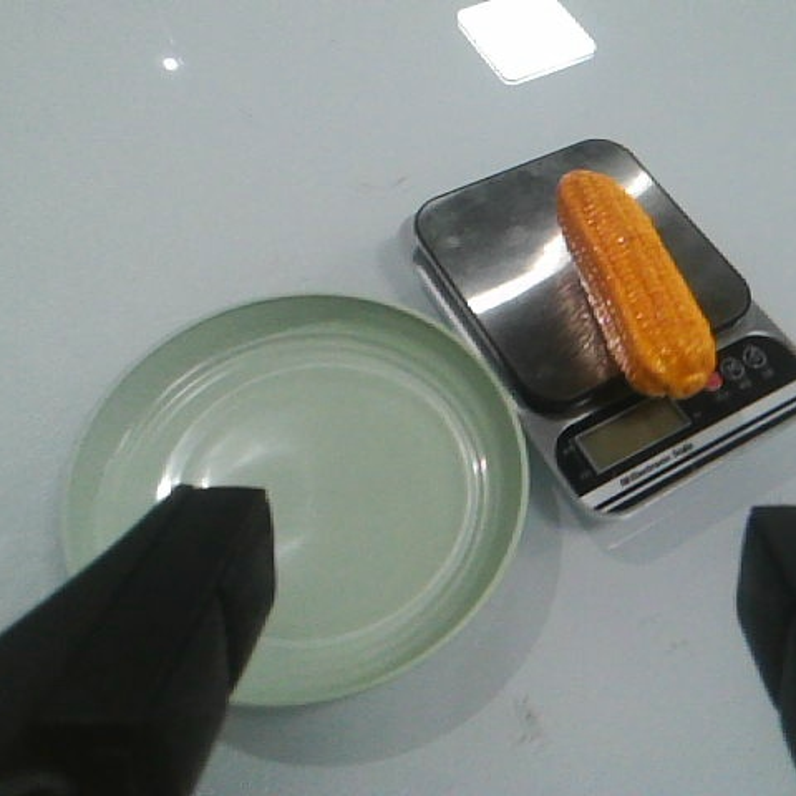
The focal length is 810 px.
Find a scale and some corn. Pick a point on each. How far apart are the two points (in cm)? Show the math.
Scale: pixel (496, 269), depth ≈ 41.1 cm
Corn: pixel (647, 314), depth ≈ 35.8 cm
Offset across the image ≈ 7.3 cm
Depth offset = 41.1 − 35.8 = 5.3 cm
Straight-line distance = √(offset across the image² + depth offset²) = √(7.3² + 5.3²) = 9.0 cm
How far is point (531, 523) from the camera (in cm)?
38.2
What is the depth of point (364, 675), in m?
0.32
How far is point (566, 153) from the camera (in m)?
0.46
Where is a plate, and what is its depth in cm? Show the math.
Location: (342, 405)
Edge pixels: (146, 359), (468, 618)
Size in the image = √((468 − 146)² + (618 − 359)²) = 413 px
Real size ≈ 19.2 cm
Distance from the camera = focal length × real size ÷ size in the image = 810 × 19.2 ÷ 413 = 37.7 cm
